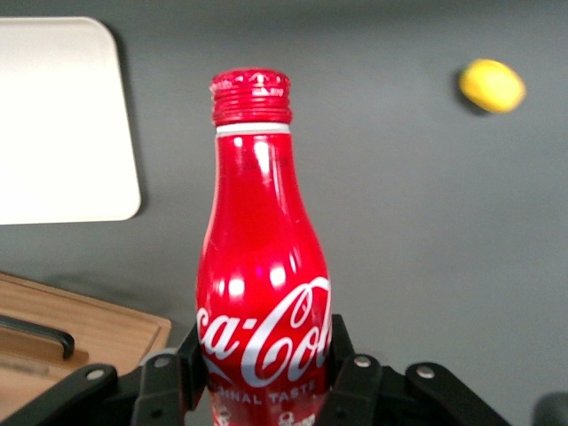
What's the distance from my viewpoint to the tray at [62, 120]? Answer in inches. Roughly is fine.
Answer: 18 inches
What's the depth of the bottle at [262, 257] in this frame? Answer in inches. Roughly is fine.
Answer: 4 inches
Between the surface at [370, 109] and the surface at [167, 308], how much farther out is the latter? Answer in inches. Roughly is fine.
Answer: 3 inches
Determine whether the surface at [538, 269] is located at a distance greater than 10 inches from the camera. Answer yes or no.
Answer: yes
Say the depth of the surface at [524, 209]. Answer in inches. Roughly is fine.
Answer: 21 inches
